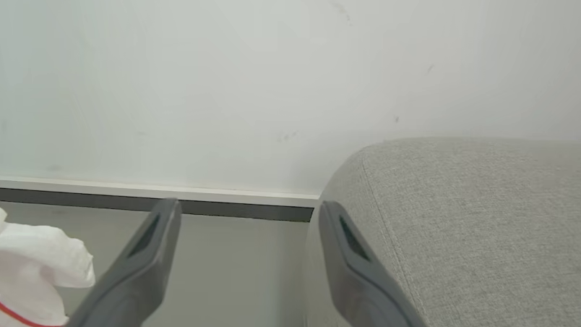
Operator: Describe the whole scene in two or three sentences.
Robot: A rounded, grey fabric-covered piece of furniture fills the lower right, in front of a scuffed white wall with a dark strip along its base. A crumpled white item with a red edge is partly visible at the lower left on the grey floor. Two grey gripper fingers reach in from the bottom.
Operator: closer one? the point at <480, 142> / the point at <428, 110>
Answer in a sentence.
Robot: From the camera's viewpoint, the closer of the point at <480, 142> and the point at <428, 110> is the point at <480, 142>.
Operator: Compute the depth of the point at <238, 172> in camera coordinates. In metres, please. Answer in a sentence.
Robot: Relative to the camera, the point at <238, 172> sits at a depth of 0.729 m.
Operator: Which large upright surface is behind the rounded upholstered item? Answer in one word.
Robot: Wall
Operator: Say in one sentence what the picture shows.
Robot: The picture shows a gripper's view of a grey upholstered piece of furniture and a bit of white material near a pale wall.
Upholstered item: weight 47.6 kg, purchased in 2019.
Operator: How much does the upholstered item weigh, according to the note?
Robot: 47.6 kg
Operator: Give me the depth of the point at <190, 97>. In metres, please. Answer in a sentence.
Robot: The depth of the point at <190, 97> is 0.640 m.
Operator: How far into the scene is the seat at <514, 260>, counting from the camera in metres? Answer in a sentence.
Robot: In camera coordinates, the seat at <514, 260> has a depth of 0.252 m.
